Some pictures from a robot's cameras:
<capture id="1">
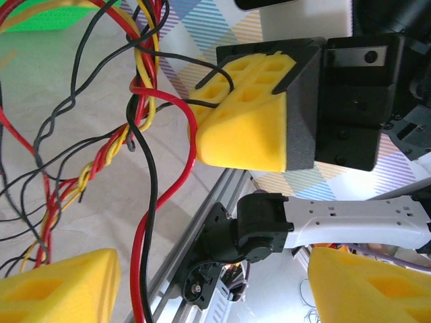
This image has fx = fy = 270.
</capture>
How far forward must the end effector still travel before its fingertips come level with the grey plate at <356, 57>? 6.9 cm
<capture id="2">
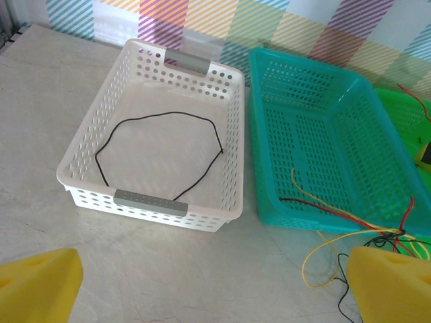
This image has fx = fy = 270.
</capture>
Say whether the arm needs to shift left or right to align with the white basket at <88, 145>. left
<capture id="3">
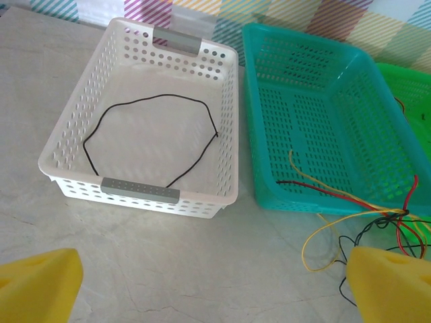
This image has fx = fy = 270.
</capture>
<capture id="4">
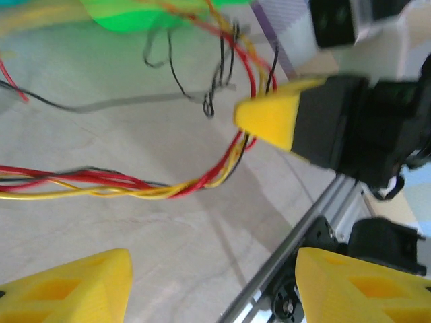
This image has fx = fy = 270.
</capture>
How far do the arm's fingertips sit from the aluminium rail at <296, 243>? 36.1 cm
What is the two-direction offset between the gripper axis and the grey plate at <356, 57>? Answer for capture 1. right by 7.1 cm, then up by 6.2 cm
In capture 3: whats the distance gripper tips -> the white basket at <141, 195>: 19.4 cm
